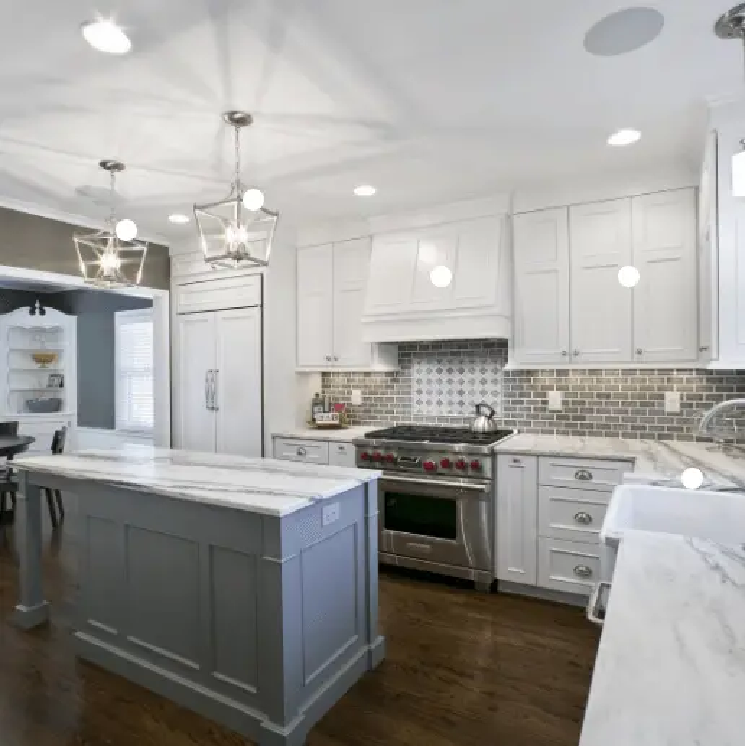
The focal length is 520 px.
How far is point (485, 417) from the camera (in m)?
3.690
